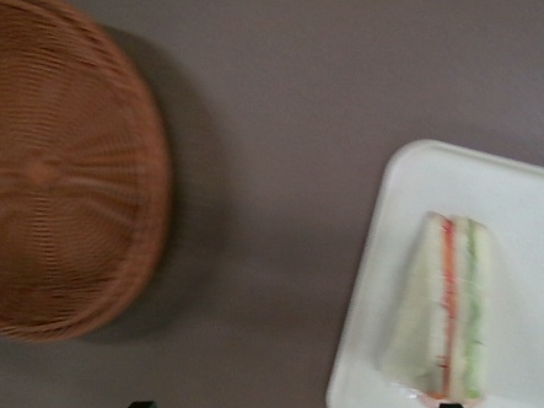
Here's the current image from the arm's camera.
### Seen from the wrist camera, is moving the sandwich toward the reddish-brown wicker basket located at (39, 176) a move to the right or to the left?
left

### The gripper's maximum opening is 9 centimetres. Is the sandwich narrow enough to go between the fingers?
yep

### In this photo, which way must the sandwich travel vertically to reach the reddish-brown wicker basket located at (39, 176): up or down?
up

